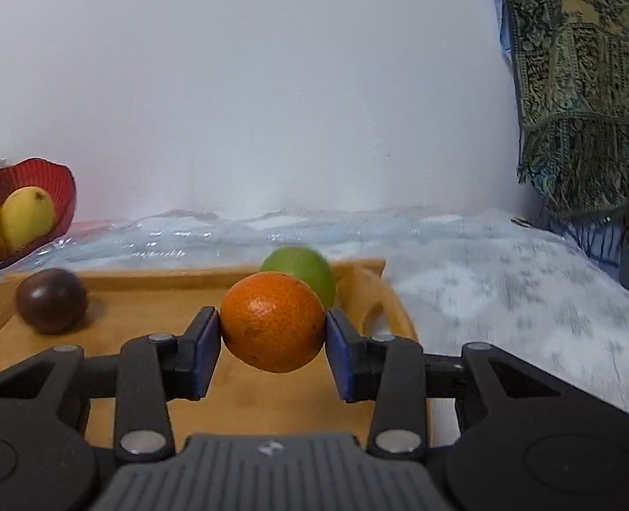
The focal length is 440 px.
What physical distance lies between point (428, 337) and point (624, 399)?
156 millimetres

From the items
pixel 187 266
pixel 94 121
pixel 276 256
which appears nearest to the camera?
pixel 276 256

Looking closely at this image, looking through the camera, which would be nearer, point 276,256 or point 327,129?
point 276,256

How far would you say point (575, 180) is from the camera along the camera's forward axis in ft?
1.741

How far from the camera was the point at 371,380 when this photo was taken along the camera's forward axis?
0.329 feet

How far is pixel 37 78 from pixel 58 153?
0.486 ft

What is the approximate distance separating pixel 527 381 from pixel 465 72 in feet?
2.200

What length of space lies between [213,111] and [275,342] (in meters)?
0.605

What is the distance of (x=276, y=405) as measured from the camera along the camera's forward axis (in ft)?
0.804

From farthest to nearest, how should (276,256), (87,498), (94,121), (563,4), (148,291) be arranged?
1. (94,121)
2. (563,4)
3. (148,291)
4. (276,256)
5. (87,498)

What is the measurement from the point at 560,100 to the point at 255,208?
20.12 inches

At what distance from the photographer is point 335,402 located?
0.803ft

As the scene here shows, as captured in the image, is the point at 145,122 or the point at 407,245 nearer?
the point at 407,245

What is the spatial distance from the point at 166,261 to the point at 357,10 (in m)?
0.471

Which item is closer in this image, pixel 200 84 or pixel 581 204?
pixel 581 204

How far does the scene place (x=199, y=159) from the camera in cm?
69.1

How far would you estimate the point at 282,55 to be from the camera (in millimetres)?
628

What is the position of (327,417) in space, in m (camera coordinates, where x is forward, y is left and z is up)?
(0.234, -0.009, -0.091)

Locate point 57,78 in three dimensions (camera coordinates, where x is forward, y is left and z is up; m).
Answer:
(0.627, 0.451, 0.307)

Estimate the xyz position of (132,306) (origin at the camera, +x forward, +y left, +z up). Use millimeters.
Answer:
(352, 156, -46)

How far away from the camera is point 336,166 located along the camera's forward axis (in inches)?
27.44

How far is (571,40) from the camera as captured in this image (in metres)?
0.487

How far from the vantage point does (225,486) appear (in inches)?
2.00
